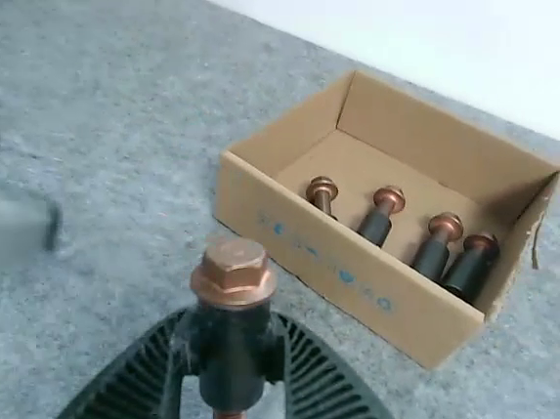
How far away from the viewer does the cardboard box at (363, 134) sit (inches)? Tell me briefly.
The camera is 13.4 inches from the cardboard box at (363, 134).
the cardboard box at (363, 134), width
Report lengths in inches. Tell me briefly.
6.2 inches
